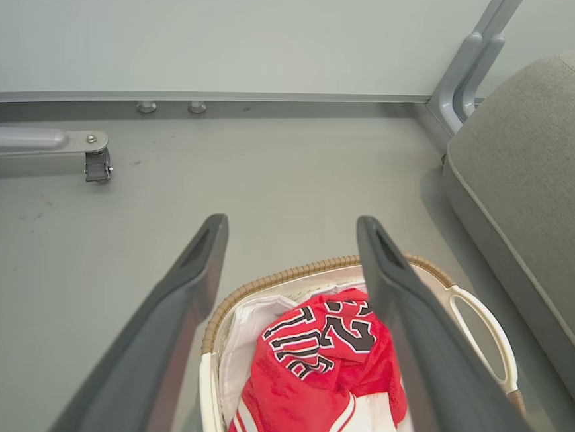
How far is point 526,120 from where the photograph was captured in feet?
1.440

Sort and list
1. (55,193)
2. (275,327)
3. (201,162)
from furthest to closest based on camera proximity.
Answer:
1. (201,162)
2. (55,193)
3. (275,327)

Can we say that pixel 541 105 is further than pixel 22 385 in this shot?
Yes

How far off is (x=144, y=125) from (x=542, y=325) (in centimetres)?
76.2

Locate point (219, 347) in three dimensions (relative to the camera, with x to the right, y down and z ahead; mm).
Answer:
(-65, 127, 313)

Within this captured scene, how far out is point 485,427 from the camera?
0.051 m

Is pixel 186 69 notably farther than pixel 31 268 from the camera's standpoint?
Yes

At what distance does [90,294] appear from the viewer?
1.434 feet

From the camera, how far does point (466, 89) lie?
29.99 inches

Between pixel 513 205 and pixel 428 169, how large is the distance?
27.6 centimetres

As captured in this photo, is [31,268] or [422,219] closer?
[31,268]

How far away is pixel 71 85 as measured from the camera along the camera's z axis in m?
0.535

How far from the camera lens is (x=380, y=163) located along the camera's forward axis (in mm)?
707

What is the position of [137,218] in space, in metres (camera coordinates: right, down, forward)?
(-0.242, 0.005, 0.517)

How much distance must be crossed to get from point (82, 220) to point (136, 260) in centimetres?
11.5

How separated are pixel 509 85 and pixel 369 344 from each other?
1.413 feet

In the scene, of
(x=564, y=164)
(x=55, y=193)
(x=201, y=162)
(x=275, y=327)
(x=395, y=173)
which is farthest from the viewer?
(x=395, y=173)

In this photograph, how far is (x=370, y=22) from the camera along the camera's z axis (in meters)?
0.581

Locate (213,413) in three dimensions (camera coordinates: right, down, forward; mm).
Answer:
(-58, 155, 254)

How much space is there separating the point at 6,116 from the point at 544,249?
923 mm

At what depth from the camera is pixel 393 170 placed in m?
0.705

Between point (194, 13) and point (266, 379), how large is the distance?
0.526 metres

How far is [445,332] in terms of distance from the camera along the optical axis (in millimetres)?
67
